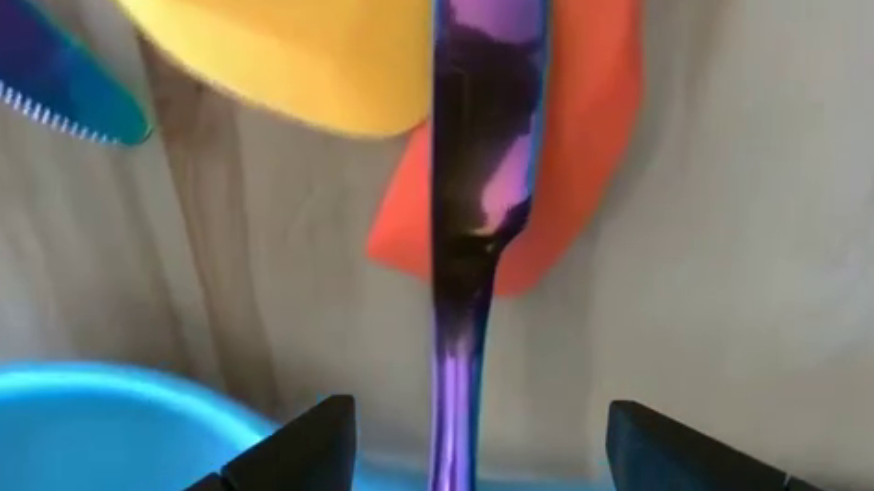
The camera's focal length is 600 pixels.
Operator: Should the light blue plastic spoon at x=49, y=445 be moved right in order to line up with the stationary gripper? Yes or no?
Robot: yes
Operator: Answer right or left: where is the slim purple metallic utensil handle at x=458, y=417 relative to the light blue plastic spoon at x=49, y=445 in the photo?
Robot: right
